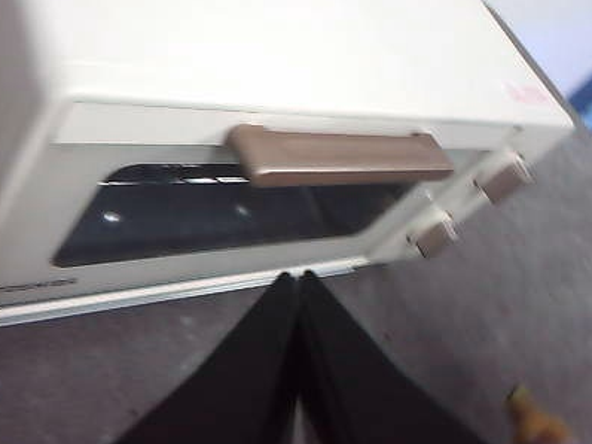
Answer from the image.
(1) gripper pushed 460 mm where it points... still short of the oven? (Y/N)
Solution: N.
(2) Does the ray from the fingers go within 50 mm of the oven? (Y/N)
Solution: Y.
